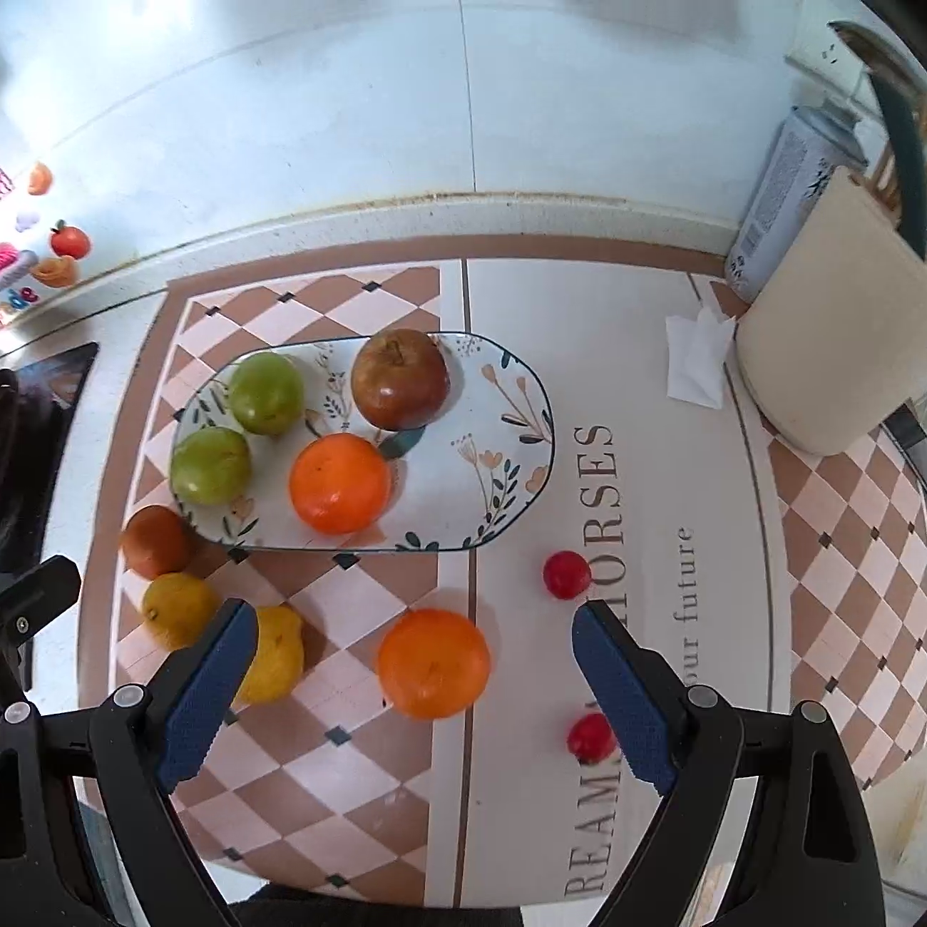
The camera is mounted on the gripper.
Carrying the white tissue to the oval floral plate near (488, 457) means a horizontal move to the left in the frame.
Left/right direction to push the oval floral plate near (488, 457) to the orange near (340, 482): left.
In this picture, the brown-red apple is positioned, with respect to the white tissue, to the left.
